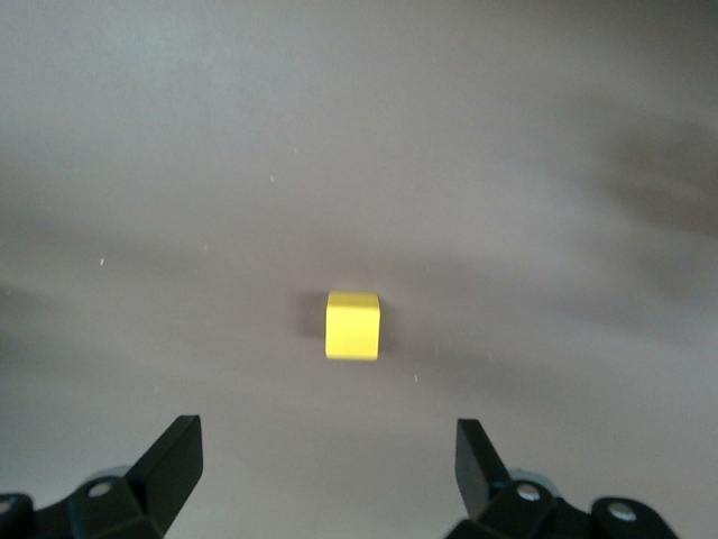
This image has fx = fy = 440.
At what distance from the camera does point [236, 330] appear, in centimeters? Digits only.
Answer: 45.3
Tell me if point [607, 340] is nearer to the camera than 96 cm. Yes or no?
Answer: yes
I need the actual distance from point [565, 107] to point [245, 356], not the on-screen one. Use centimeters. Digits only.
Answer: 40.4
